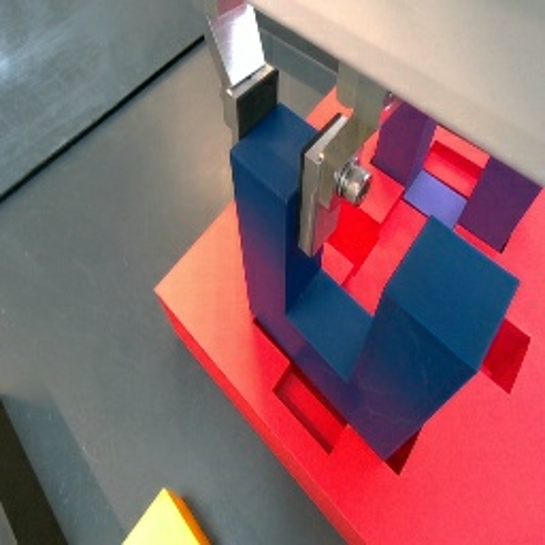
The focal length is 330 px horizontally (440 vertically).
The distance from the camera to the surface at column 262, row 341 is 20.4 cm.
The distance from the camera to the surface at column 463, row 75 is 5.9 cm.
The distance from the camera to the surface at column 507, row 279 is 10.8 cm.
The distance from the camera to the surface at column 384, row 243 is 24.0 cm.
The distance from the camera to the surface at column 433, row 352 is 10.6 cm.
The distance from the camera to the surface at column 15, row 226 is 32.2 cm.
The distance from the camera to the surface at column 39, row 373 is 25.9 cm.
